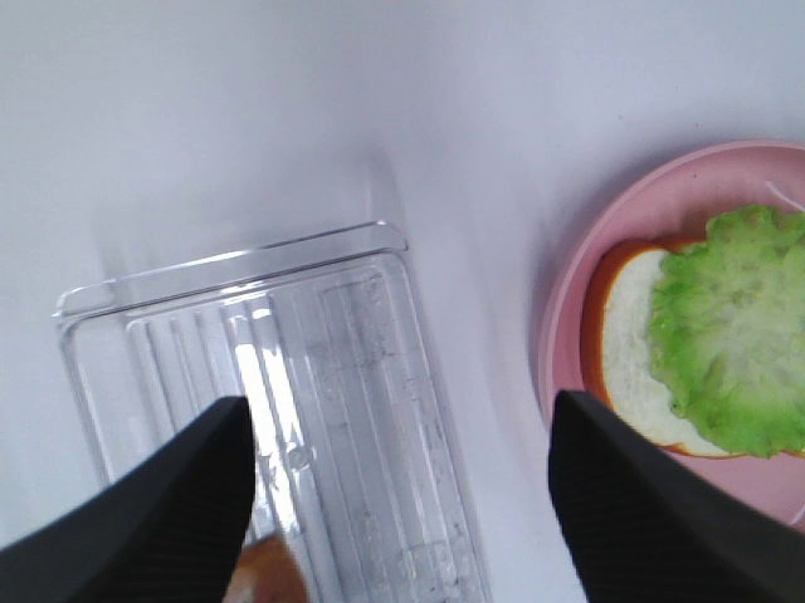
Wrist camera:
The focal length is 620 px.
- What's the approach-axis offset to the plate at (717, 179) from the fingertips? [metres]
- Approximately 0.189 m.
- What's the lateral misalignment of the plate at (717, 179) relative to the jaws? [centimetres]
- Should be 15.3 cm to the right.
